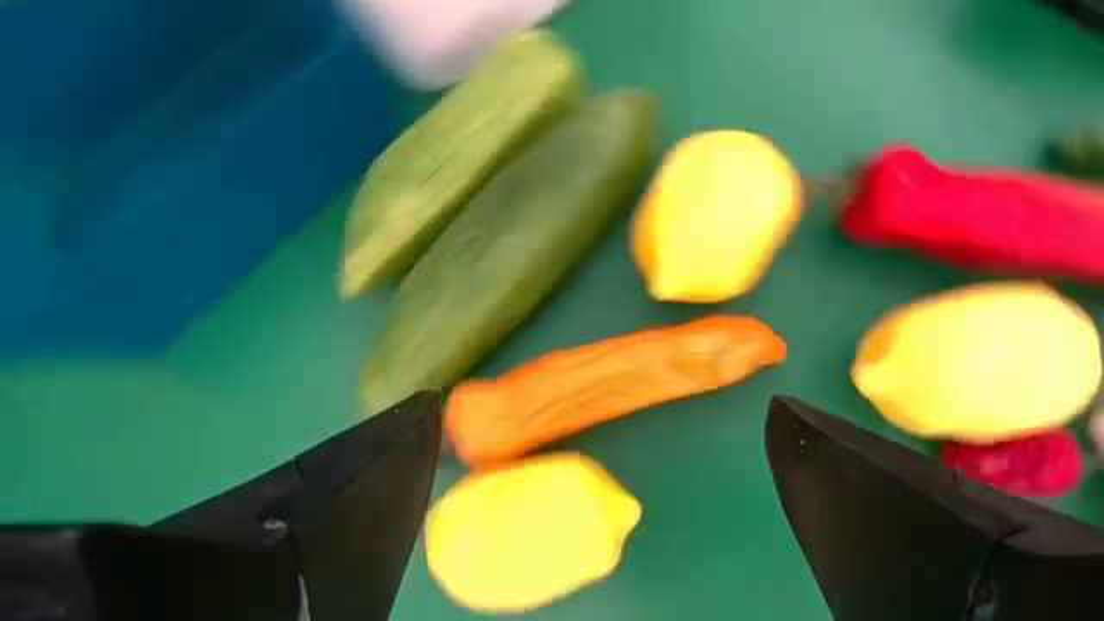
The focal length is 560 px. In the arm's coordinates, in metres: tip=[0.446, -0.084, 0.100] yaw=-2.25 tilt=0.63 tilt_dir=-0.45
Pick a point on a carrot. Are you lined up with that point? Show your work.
Carrot: at (604, 388)
Where the gripper would land if lowered vertically: (631, 437)
Error right in the picture: about -0.007 m
Error up in the picture: about 0.014 m
Picture right, in the arm's axes = (cos(yaw), sin(yaw)) = (cos(-2.25), sin(-2.25)) = (-0.628, -0.778)
Picture up, in the arm's axes = (-sin(yaw), cos(yaw)) = (0.778, -0.628)
Move = error right * picture right + error up * picture up = -0.007 * (-0.628, -0.778) + 0.014 * (0.778, -0.628) = (0.015, -0.003) m
Goal = tip + move = (0.446, -0.084) + (0.015, -0.003) = (0.461, -0.087) m
Length of the move = sqrt(0.015^2 + (-0.003)^2) = 0.015 m
Lined up (within 0.02 m)? 0.015 < 0.02, so yes
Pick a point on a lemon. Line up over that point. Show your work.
Lemon: at (528, 525)
Where the gripper would land if lowered vertically: (631, 437)
Error right in the picture: about -0.030 m
Error up in the picture: about -0.027 m
Picture right, in the arm's axes = (cos(yaw), sin(yaw)) = (cos(-2.25), sin(-2.25)) = (-0.628, -0.778)
Picture up, in the arm's axes = (-sin(yaw), cos(yaw)) = (0.778, -0.628)
Move = error right * picture right + error up * picture up = -0.030 * (-0.628, -0.778) + (-0.027) * (0.778, -0.628) = (-0.002, 0.040) m
Goal = tip + move = (0.446, -0.084) + (-0.002, 0.040) = (0.444, -0.044) m
Length of the move = sqrt((-0.002)^2 + 0.040^2) = 0.040 m
Lined up already (within 0.02 m)? 0.040 >= 0.02, so no
